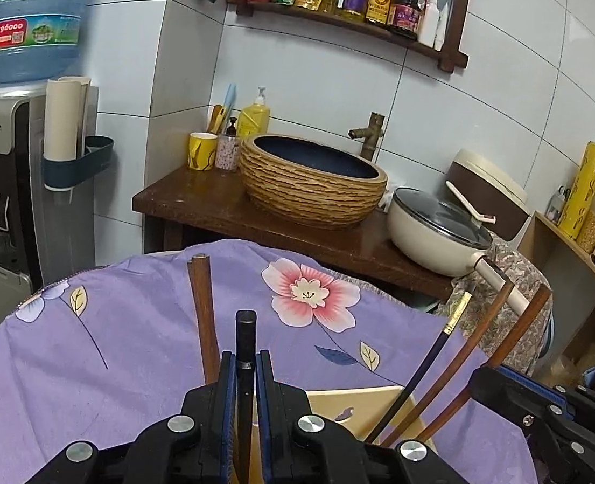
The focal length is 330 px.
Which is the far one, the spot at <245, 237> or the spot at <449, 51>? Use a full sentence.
Of the spot at <245, 237> and the spot at <449, 51>, the one with the larger depth is the spot at <449, 51>.
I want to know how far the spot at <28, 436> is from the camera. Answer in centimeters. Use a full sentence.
From where the picture was taken, the spot at <28, 436> is about 19.7 cm away.
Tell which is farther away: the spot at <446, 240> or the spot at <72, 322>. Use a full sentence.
For the spot at <446, 240> versus the spot at <72, 322>, the deeper object is the spot at <446, 240>.
